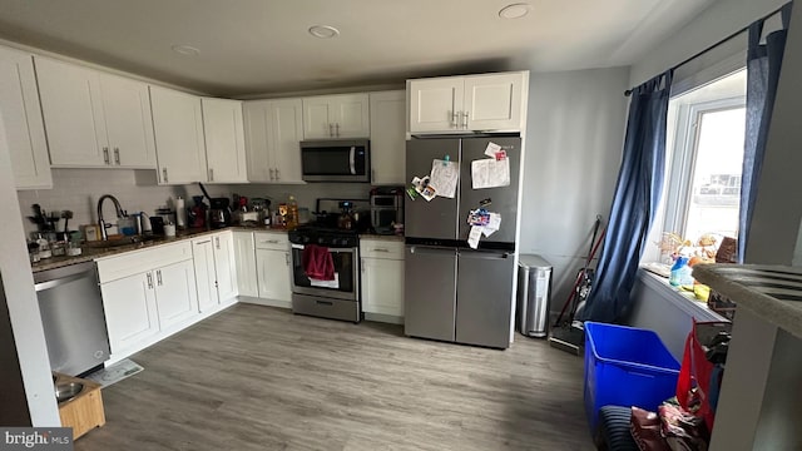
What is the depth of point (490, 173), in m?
2.570
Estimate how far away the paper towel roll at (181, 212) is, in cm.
348.4
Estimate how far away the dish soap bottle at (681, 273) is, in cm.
212.7
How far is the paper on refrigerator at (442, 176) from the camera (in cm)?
265.6
